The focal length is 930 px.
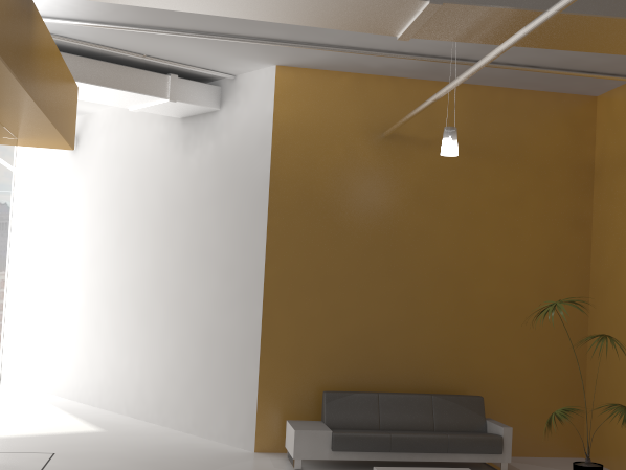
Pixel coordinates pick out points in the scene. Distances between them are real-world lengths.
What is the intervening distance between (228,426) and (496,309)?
11.5 feet

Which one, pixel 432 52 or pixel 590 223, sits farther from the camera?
pixel 590 223

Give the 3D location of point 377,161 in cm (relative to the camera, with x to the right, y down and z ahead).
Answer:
(77, -87, 1105)

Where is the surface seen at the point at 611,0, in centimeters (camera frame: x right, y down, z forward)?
(224, -176, 688)

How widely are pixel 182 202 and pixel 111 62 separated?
6.83 ft

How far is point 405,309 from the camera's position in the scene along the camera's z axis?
36.1ft

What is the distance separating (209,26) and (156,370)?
16.8 ft

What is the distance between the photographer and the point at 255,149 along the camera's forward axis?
1114 cm

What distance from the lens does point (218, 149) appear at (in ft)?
38.7

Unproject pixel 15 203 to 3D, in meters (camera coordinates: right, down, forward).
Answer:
(-5.37, -0.56, 17.11)

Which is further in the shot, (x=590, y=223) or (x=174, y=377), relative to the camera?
(x=174, y=377)

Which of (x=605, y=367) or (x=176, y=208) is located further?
(x=176, y=208)

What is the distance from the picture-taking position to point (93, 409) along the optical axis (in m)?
13.7

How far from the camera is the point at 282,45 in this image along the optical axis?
9.83 metres

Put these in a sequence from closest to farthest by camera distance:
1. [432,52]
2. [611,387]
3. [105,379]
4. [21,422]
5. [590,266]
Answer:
[432,52]
[611,387]
[590,266]
[21,422]
[105,379]

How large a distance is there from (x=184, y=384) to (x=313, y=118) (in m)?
3.82

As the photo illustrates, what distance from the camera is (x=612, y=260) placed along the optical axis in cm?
1077

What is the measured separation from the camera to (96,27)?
9817 mm

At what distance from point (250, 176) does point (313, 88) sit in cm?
129

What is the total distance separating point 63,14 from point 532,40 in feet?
15.4

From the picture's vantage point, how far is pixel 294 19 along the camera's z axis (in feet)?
24.2

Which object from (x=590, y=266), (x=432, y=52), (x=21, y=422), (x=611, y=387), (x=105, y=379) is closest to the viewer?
(x=432, y=52)

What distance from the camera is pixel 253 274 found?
1096 cm
